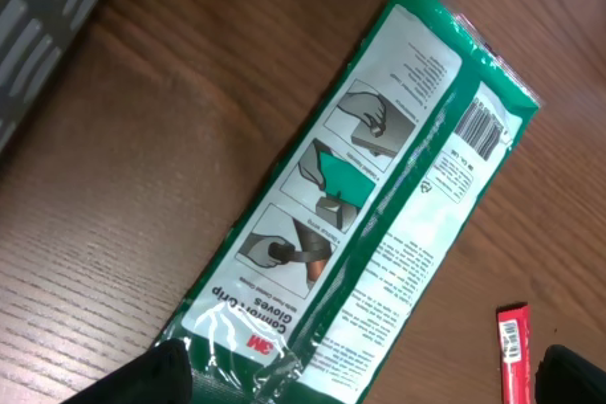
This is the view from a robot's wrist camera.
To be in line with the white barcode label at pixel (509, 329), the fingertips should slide 4 inches to the right.
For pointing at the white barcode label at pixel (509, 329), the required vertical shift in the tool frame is down.
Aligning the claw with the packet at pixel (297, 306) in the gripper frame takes 2 inches to the left and 4 inches down.
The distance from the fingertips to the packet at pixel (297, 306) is 7 inches.
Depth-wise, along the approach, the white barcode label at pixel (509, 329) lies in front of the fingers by 8 inches.
